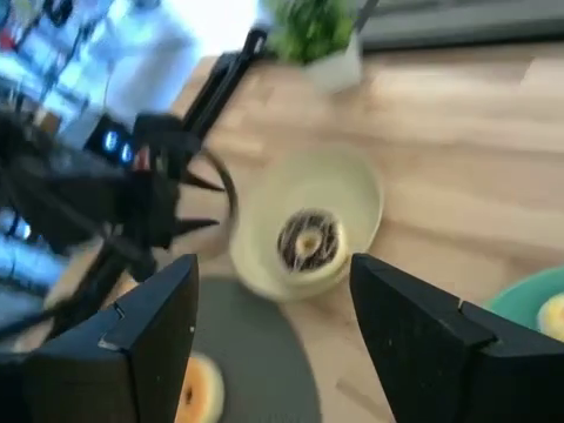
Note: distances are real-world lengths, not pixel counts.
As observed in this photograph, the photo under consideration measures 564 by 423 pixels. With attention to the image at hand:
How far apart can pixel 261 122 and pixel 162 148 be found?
260 millimetres

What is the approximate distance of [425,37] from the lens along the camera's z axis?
487 millimetres

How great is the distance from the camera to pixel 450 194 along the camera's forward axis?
39.2 centimetres

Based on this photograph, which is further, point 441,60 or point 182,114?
point 182,114

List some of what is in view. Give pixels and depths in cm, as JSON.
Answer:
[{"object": "teal plate", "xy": [512, 308], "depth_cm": 30.4}]

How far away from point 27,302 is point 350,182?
65.19 inches

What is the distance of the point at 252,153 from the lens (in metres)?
0.584

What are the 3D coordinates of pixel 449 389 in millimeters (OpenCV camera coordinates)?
(29, 31, 69)

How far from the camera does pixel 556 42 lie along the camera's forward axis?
0.410 meters

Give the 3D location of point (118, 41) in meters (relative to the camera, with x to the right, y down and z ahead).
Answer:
(-1.730, -1.794, 3.859)

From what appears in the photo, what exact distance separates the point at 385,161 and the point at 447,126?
0.237 feet

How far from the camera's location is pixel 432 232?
0.383m

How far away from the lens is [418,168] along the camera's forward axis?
424 mm

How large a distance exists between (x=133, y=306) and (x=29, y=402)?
37mm

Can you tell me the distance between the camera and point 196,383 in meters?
0.401

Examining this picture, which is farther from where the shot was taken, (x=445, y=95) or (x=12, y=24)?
(x=12, y=24)

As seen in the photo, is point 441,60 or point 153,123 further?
point 441,60

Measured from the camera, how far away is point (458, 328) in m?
0.069
